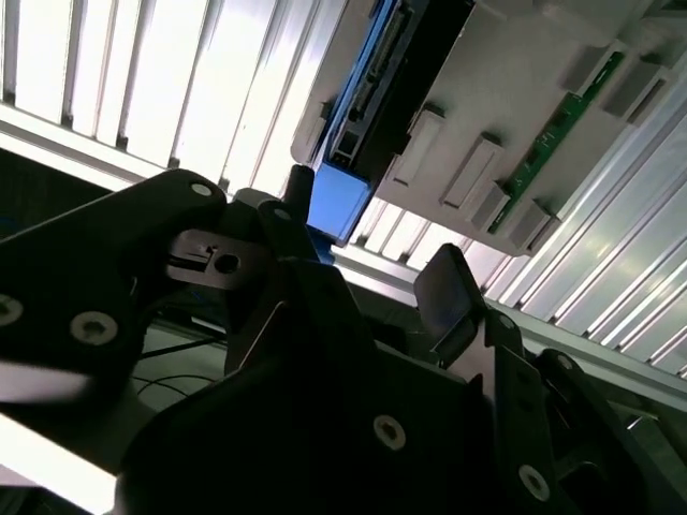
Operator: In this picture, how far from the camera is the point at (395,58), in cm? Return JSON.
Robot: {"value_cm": 14.1}
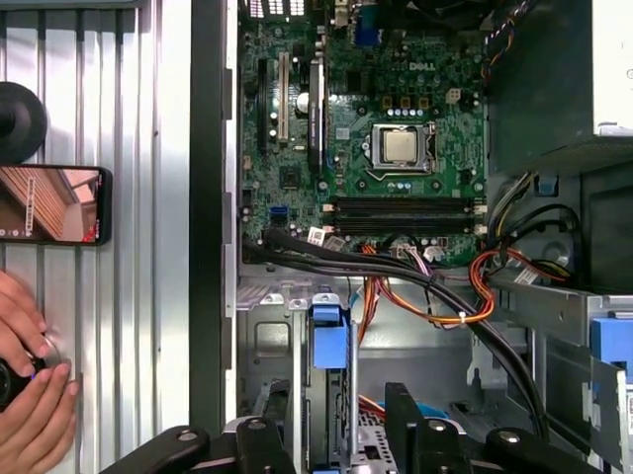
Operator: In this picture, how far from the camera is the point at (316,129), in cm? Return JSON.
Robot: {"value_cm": 32.0}
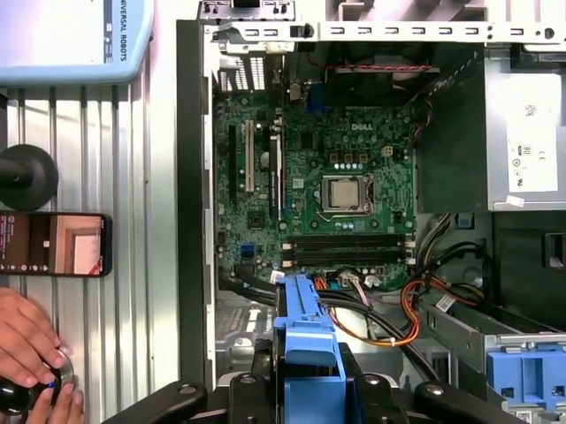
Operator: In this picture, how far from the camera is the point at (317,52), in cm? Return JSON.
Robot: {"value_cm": 29.9}
